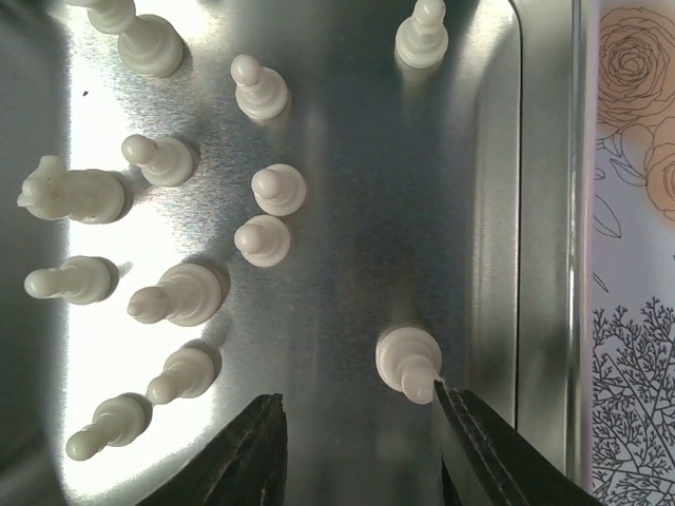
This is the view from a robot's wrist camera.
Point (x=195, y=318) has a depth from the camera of 6 in.
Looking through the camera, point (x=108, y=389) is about 6 in away.
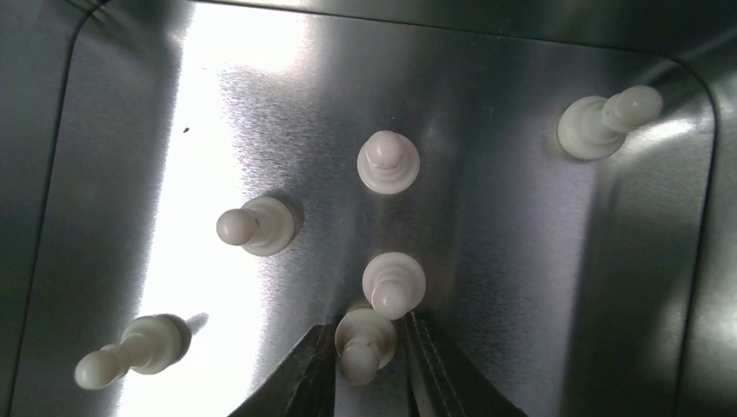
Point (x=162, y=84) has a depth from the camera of 4 in.
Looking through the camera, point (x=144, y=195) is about 4 in away.
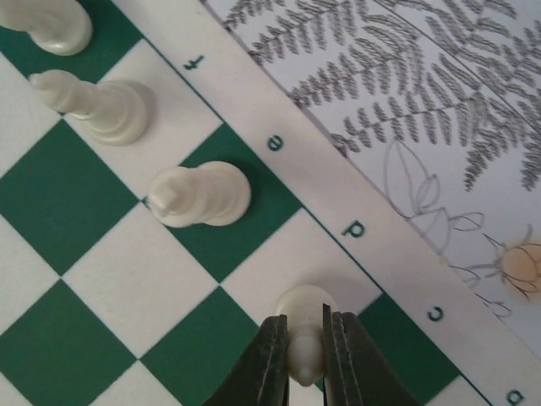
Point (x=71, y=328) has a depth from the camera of 5 in.
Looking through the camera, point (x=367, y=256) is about 4 in away.
